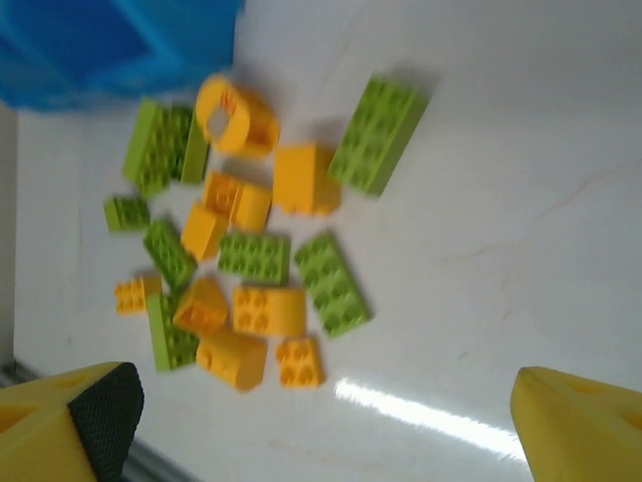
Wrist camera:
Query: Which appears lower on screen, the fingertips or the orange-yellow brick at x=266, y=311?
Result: The fingertips.
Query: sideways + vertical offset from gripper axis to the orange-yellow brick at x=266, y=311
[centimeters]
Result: Left: 3.9 centimetres; down: 9.4 centimetres.
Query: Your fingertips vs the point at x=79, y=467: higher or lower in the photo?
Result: Higher.
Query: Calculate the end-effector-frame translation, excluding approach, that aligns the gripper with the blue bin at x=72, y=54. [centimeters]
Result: Left: 21.4 centimetres; up: 6.4 centimetres.
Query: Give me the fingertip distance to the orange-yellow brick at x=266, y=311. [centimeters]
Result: Approximately 18.4 centimetres.
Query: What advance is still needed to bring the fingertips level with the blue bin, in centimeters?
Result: Approximately 29.7 centimetres.
